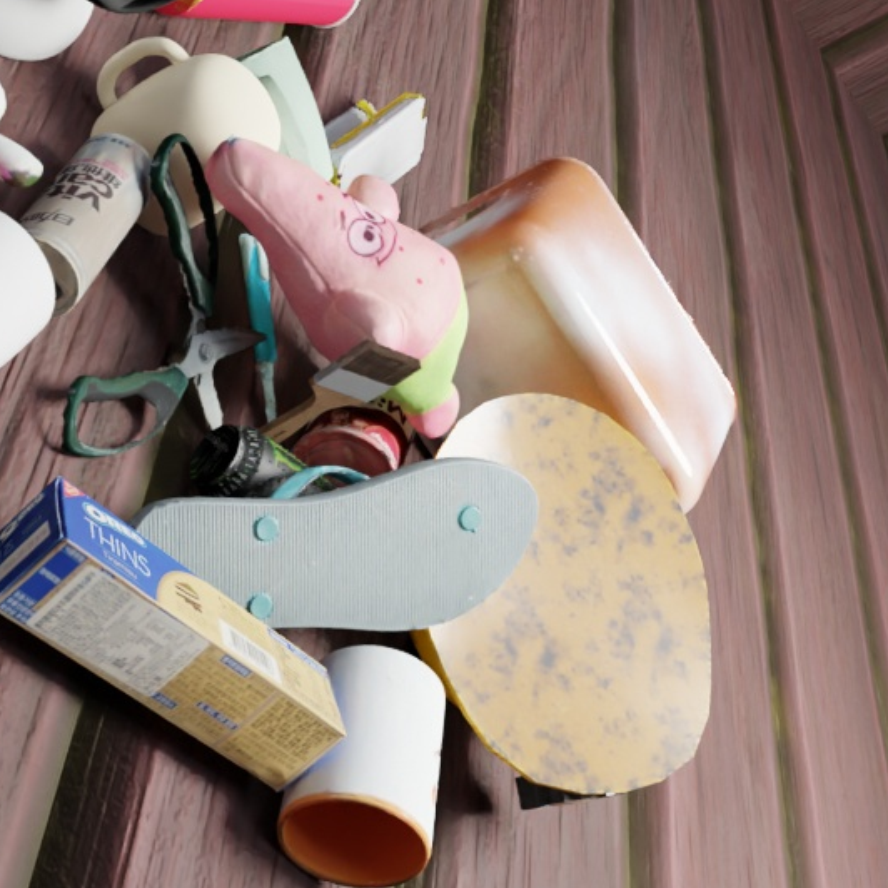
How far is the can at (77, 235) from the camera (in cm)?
88.8
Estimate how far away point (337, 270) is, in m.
0.903
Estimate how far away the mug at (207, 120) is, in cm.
98.0
